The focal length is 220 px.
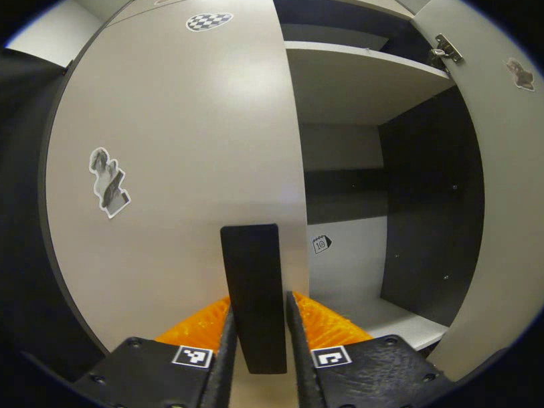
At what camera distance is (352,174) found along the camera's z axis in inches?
16.94

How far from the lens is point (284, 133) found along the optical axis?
0.442ft

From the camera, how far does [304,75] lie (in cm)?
22.4

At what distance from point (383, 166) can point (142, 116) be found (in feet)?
1.51

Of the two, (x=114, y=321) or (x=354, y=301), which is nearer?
(x=114, y=321)

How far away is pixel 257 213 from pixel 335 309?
1.413ft

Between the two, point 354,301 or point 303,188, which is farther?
point 354,301

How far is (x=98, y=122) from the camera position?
0.12 m

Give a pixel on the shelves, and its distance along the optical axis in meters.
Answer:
(358, 78), 0.222 meters

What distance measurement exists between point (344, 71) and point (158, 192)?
0.844ft

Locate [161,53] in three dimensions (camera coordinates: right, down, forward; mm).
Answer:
(-98, -153, 126)

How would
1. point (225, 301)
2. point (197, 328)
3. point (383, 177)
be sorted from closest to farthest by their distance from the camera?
1. point (197, 328)
2. point (225, 301)
3. point (383, 177)

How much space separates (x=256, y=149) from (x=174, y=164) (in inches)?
2.22

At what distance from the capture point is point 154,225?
13.2cm

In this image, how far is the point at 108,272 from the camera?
13.1cm

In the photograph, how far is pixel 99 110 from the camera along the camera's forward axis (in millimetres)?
124

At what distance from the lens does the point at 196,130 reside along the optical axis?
131 mm

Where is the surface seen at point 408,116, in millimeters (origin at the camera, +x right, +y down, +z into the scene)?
(251, -180, 303)
